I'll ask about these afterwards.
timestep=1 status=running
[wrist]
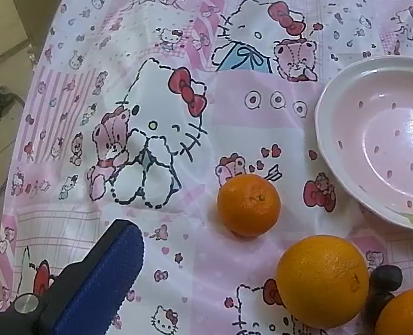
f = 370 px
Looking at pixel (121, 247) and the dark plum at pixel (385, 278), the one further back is the dark plum at pixel (385, 278).
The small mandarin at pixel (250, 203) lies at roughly 9.8 inches from the camera.
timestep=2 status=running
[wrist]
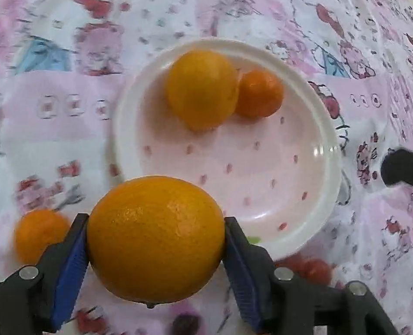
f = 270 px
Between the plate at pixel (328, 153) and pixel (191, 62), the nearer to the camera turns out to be pixel (191, 62).
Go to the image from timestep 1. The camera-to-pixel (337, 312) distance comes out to 7.9 inches.
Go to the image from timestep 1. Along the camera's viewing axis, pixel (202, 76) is 13.1 inches out.
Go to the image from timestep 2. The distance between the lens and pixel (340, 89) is 11.0 inches.
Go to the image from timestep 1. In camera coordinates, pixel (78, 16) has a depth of 15.1 inches.
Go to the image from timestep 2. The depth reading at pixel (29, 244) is 5.2 inches.
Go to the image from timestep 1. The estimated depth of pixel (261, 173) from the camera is 11.4 inches.
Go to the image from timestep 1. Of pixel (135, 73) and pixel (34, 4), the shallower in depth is pixel (135, 73).
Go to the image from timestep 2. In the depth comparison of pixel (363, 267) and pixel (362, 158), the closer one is pixel (363, 267).
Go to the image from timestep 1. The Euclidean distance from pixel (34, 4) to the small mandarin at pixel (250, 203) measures 32.8 inches.
